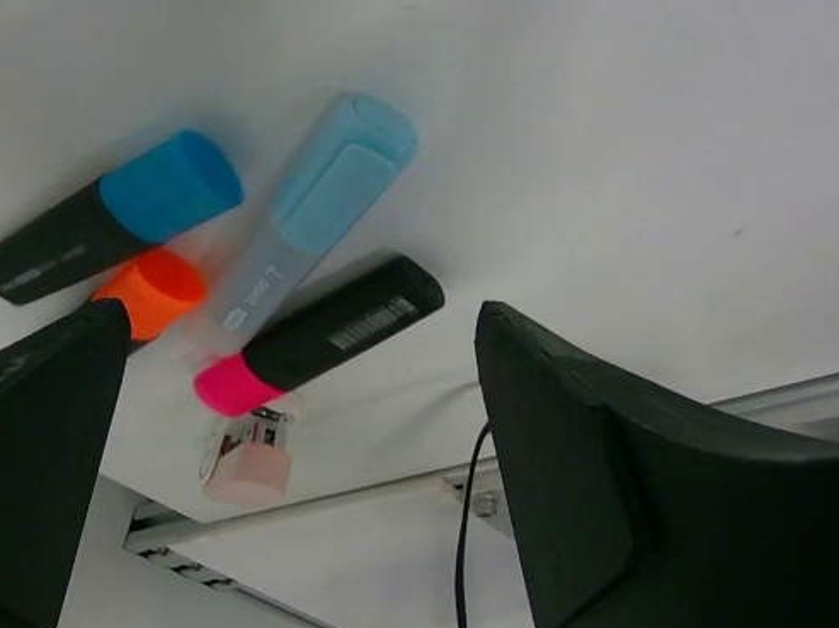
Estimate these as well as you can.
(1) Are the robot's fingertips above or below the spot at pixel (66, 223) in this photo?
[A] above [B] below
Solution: [B] below
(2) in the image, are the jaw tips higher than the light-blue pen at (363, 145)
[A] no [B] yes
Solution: [A] no
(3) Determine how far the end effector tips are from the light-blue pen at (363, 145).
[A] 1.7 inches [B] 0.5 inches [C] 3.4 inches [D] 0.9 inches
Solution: [A] 1.7 inches
